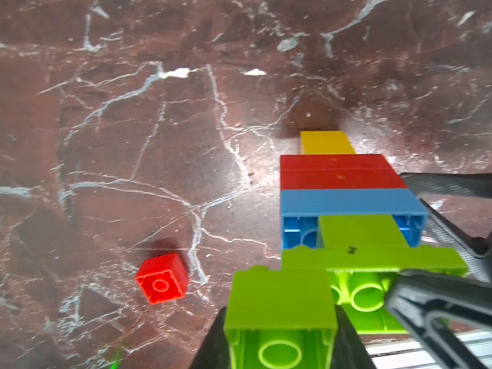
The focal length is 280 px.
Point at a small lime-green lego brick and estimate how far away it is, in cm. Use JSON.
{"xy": [280, 327], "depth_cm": 7.8}
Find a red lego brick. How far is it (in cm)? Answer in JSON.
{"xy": [163, 280], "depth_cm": 23.7}
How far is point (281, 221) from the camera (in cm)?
12.5
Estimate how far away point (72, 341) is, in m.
0.295
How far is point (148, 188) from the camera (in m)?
0.226
